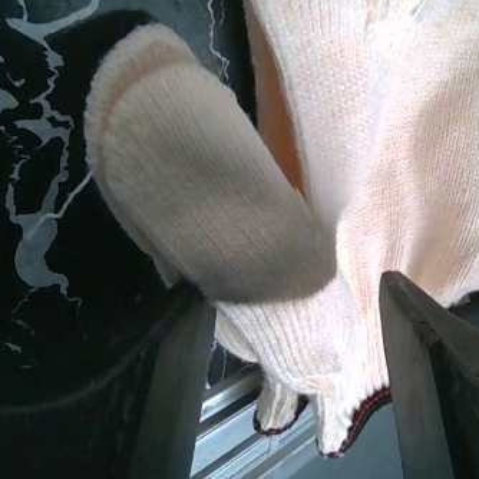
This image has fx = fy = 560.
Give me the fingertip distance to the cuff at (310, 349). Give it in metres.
0.020

